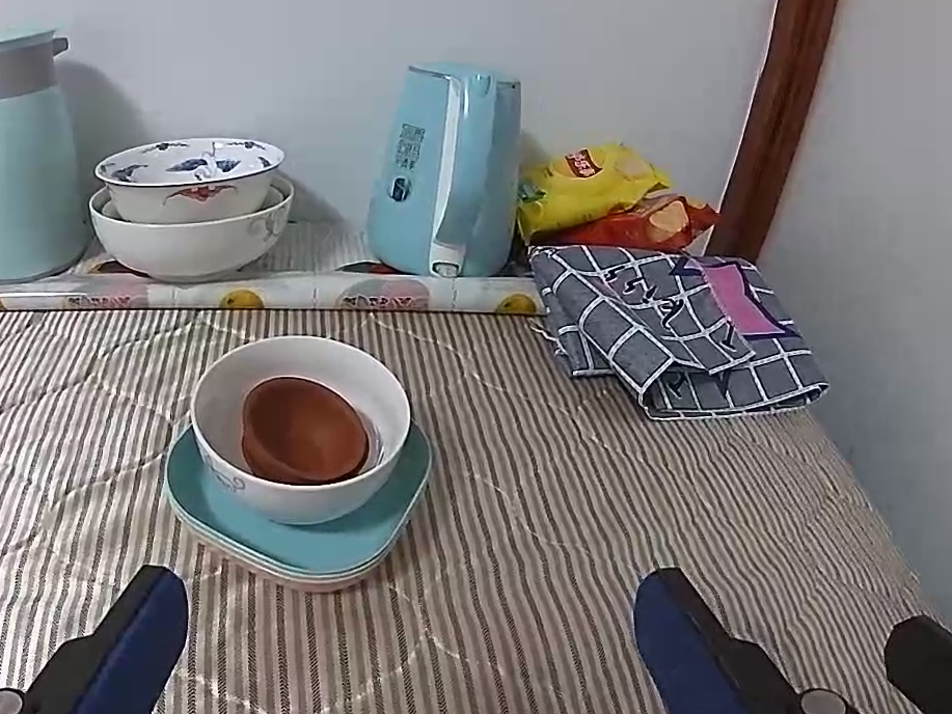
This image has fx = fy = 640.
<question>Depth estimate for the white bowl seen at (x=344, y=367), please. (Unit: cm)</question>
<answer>39 cm</answer>
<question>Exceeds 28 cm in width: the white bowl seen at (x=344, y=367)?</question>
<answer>no</answer>
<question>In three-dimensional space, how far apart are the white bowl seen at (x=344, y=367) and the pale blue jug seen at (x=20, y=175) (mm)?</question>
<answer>380 mm</answer>
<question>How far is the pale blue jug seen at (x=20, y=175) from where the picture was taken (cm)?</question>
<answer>48 cm</answer>
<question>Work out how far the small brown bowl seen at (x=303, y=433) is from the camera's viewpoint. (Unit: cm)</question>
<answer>36 cm</answer>
